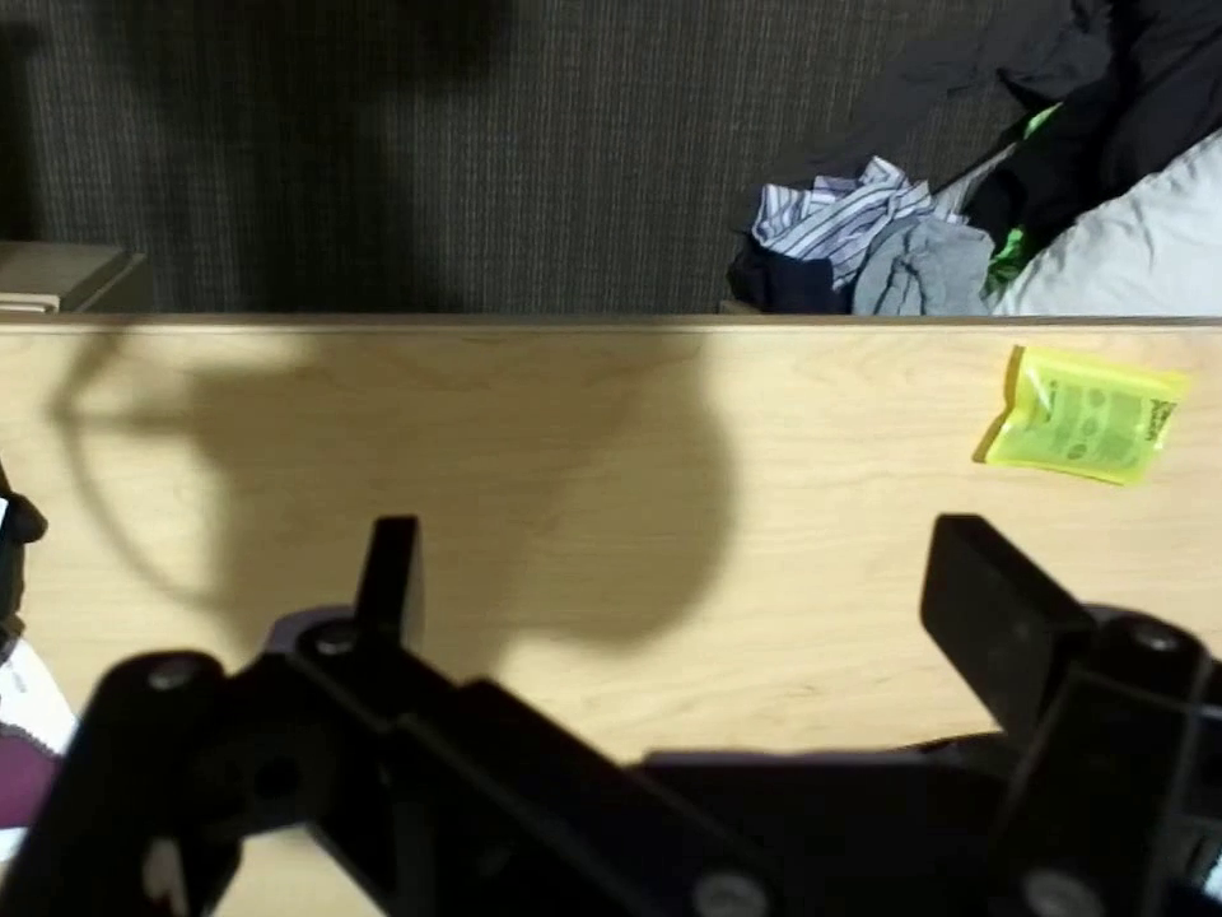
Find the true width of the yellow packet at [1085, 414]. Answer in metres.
That'd be about 0.061 metres.
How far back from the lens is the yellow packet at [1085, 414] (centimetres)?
That's 45.9 centimetres.
